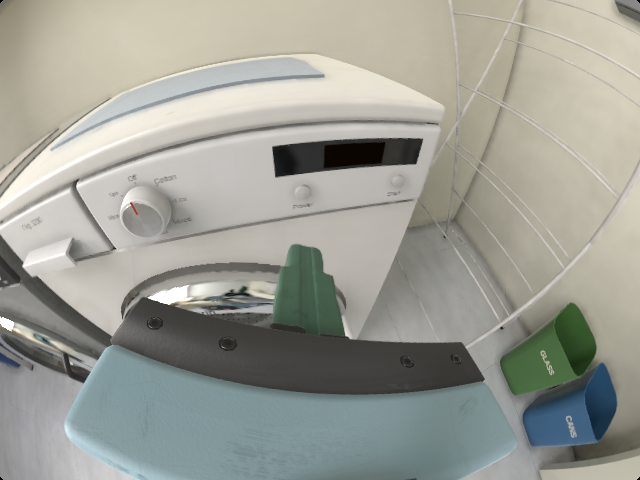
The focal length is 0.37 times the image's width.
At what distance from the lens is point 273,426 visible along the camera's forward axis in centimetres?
3.6

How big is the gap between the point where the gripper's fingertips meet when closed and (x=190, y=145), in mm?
131

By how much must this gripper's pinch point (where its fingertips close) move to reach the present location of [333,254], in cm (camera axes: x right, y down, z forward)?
(2.9, 0.7, 17.3)

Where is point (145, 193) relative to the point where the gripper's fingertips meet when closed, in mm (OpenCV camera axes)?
(-140, -53, 15)

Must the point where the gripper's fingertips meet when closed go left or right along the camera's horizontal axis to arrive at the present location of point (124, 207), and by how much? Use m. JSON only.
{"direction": "left", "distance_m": 0.160}

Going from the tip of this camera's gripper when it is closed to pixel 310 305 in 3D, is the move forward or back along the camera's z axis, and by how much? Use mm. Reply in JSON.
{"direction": "back", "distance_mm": 55}

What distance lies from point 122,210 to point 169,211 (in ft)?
0.153

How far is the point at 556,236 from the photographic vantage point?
2.153 ft

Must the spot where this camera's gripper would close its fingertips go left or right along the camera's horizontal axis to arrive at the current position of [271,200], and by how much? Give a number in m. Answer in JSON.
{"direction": "left", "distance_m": 0.036}

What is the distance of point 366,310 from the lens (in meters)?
0.516

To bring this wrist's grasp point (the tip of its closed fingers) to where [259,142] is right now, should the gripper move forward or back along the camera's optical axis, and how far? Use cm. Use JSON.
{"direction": "forward", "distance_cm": 2.8}

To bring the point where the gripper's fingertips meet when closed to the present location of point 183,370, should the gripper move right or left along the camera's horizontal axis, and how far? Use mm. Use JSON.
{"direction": "left", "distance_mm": 19}

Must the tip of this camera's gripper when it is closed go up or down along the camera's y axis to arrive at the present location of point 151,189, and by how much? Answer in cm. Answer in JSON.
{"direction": "up", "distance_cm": 5.7}

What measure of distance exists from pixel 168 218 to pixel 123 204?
4.7cm

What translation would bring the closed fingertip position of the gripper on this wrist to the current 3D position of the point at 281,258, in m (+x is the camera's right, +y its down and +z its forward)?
(-0.038, 0.011, 0.151)

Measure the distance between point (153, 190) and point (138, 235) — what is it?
48 mm

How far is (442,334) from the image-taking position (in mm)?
868

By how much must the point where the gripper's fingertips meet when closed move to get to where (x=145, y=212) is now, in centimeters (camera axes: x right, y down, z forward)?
(-14.1, -3.6, 1.8)

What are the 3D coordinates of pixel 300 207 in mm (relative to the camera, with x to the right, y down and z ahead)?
(-20, -33, 243)

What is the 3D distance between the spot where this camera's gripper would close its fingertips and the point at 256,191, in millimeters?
98
